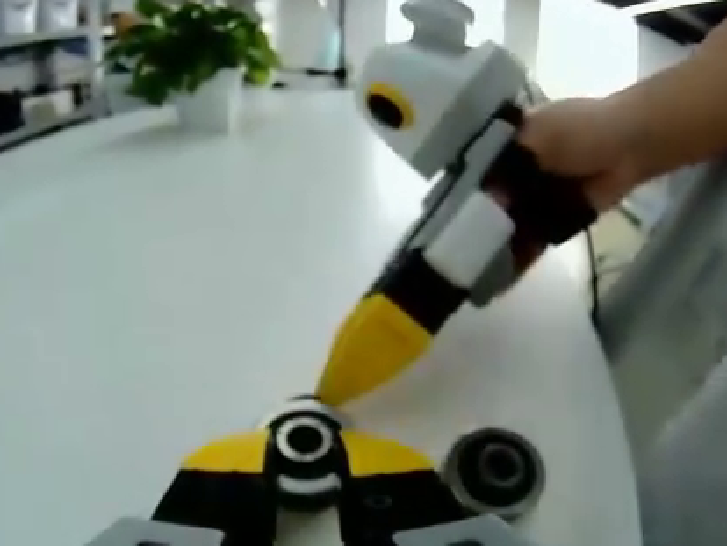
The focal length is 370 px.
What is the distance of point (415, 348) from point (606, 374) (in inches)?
5.77

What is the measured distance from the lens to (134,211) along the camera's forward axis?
31.6 centimetres

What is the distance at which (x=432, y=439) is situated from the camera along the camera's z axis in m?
0.149

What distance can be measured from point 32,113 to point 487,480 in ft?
8.401

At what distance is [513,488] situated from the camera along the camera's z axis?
4.32 inches

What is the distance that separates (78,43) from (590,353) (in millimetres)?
3129

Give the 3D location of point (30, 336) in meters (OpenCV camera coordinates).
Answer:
(-0.194, 0.041, 0.154)

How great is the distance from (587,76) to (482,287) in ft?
17.783

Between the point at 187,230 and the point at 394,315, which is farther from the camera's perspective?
the point at 187,230

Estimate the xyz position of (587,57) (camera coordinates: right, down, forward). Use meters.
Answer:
(3.140, -2.751, 3.721)

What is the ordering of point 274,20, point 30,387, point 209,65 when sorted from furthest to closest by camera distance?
point 274,20, point 209,65, point 30,387

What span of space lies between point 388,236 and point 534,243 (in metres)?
0.147

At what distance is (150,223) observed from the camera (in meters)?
0.294

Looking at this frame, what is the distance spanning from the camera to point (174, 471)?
0.116m

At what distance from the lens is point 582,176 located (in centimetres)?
16.9

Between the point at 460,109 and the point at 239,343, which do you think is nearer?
the point at 460,109

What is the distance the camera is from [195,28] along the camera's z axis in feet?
1.743

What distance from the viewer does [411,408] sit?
0.163 m

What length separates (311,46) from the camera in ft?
14.061

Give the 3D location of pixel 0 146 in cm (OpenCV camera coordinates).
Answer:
(-213.6, -76.8, 134.8)

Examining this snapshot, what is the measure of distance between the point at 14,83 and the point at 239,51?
2316 mm

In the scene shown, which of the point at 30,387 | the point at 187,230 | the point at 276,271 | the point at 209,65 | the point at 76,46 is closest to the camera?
the point at 30,387

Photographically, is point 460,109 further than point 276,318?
No
